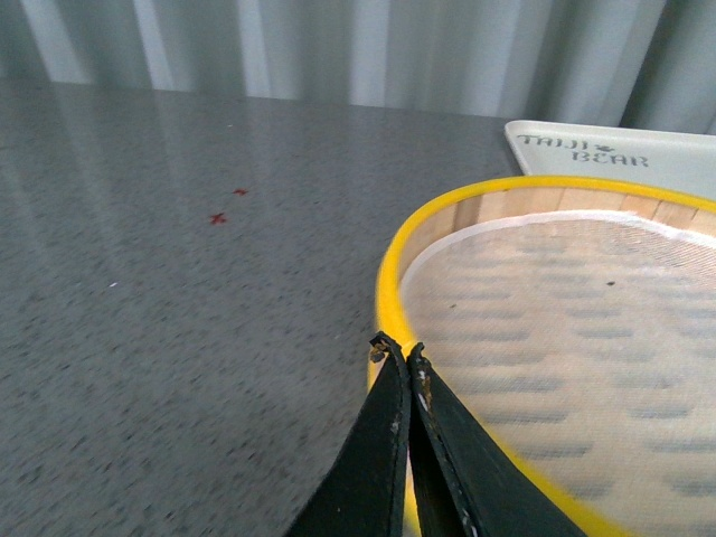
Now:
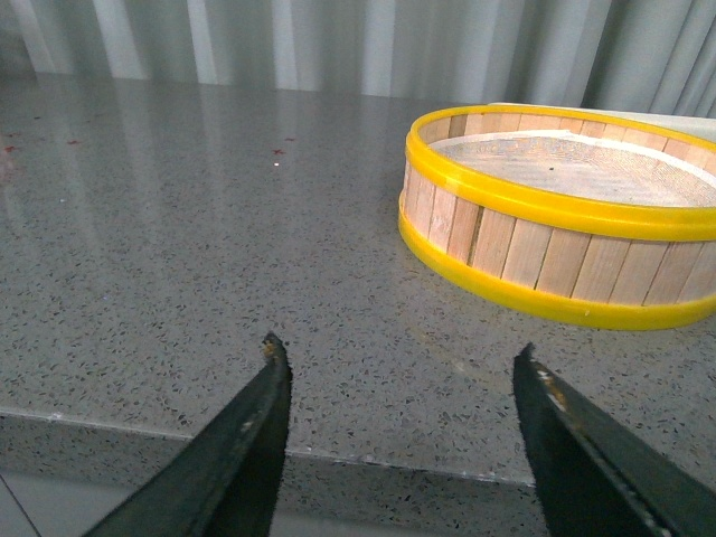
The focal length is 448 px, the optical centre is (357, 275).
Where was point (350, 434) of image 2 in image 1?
out of view
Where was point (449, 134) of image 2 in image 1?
[454, 226]
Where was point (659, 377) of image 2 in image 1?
out of view
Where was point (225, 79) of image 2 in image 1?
[184, 84]
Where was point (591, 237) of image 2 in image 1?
out of view
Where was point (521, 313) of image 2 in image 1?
out of view
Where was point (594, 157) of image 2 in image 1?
[675, 256]
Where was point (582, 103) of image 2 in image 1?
[621, 114]
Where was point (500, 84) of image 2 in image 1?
[521, 91]
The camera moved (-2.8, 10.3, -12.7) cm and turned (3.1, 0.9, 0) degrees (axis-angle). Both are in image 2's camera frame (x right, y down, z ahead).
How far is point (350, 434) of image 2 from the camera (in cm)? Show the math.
In image 1: out of view, so can't triangulate
Depth by eye ≈ 16.9 cm
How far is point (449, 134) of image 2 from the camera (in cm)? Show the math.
In image 1: (454, 226)
Lens distortion: small
With the camera's turn undone = (454, 226) rotated by (-3.1, -0.9, 0) degrees = (446, 251)
Shift in y = 251 − 134 = 117 px
Pixels from centre = 251 − 275 = -24 px
Depth = (focal length × move down − pixels from centre × move ahead) ÷ shift = (448 × 10.3 − (-24) × (-12.7)) ÷ 117 = (4614.4 − 304.8) ÷ 117 = 4309.6 ÷ 117 = 36.8 cm
